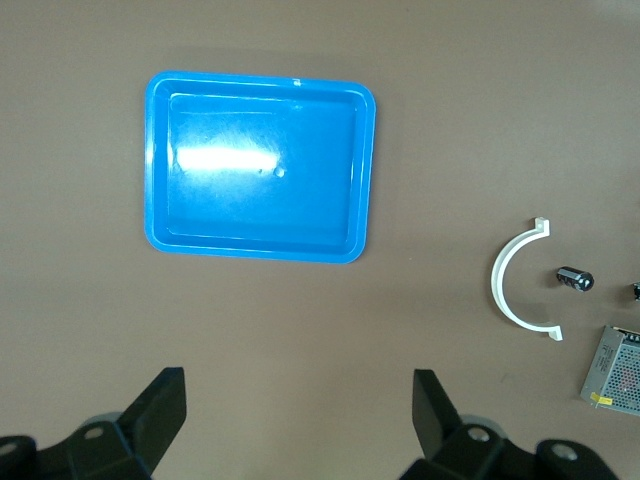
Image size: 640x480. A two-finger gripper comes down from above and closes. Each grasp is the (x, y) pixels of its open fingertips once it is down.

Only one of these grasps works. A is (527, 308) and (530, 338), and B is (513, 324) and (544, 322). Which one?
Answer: A

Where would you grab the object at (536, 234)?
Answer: [[475, 270], [517, 264]]

